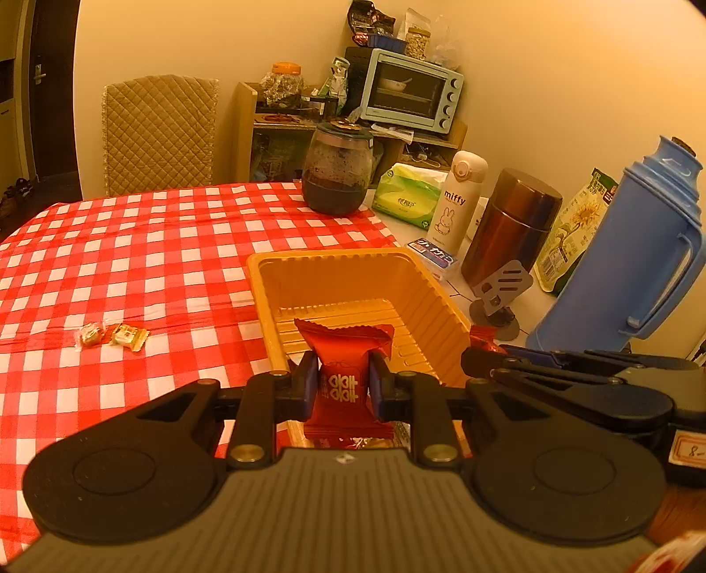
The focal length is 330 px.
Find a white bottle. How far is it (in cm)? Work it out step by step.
Position in the image: (457, 203)
Opposite edges: (439, 196), (475, 208)
Apparent size = sqrt((475 - 439)^2 + (208 - 196)^2) = 38 px
Actual size: about 6.4 cm
Depth = focal length * actual size / apparent size = 330 * 6.4 / 38 = 55.6 cm
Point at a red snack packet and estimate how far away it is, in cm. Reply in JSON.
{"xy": [342, 416], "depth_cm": 13.8}
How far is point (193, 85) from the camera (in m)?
0.913
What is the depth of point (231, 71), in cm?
108.3
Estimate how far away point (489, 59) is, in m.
1.013
